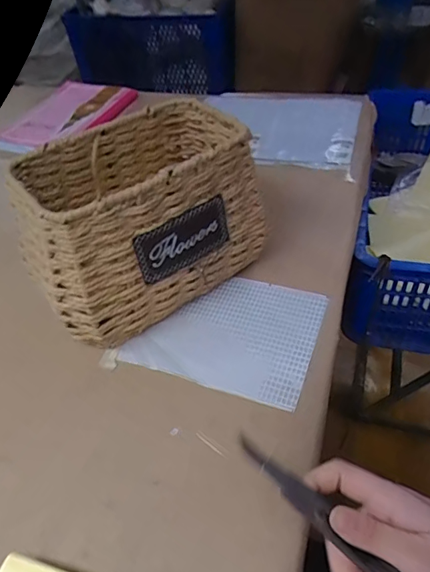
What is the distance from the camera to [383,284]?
71.6 centimetres

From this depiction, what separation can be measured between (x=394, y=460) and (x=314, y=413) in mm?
945

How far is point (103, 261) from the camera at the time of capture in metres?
0.43

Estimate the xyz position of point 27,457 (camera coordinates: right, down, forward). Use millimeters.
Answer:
(-171, 157, 431)

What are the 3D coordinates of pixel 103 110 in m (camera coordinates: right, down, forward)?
(-0.205, -0.324, 0.875)

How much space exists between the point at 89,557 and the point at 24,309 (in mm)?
288

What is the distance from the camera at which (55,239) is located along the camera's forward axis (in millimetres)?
410

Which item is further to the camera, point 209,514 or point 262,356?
point 262,356

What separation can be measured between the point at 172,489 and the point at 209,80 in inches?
82.08

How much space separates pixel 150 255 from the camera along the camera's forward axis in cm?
45.4

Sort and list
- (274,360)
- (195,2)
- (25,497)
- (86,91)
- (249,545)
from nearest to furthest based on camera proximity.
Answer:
1. (249,545)
2. (25,497)
3. (274,360)
4. (86,91)
5. (195,2)

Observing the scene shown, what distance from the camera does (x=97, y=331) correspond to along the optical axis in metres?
0.47

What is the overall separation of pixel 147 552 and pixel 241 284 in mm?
299

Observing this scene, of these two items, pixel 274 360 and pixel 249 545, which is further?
pixel 274 360

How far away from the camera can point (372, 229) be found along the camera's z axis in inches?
40.13

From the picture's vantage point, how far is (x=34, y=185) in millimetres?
496

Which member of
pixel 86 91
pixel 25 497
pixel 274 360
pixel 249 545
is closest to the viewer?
pixel 249 545

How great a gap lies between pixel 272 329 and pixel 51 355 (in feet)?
0.79

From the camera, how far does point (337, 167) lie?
2.389ft

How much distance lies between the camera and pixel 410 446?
1235 millimetres

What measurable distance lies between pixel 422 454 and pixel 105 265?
112.9cm

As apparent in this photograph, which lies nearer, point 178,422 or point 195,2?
point 178,422

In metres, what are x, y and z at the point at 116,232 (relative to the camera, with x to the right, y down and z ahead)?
(-0.089, -0.048, 0.427)
